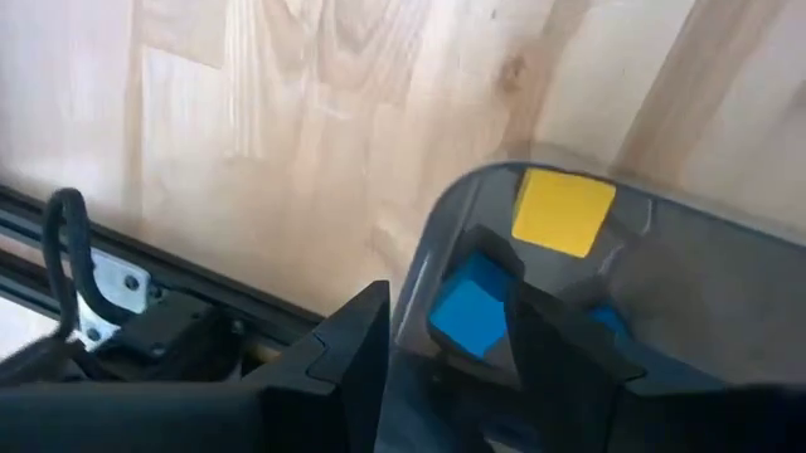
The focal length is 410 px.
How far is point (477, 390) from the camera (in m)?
0.23
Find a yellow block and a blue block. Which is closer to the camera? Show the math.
Yellow block: at (564, 210), depth ≈ 15.2 cm
Blue block: at (467, 313), depth ≈ 18.2 cm
Compare the depths: 15.2 < 18.2
Closer to the camera: yellow block
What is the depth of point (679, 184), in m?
0.17
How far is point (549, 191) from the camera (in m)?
0.15
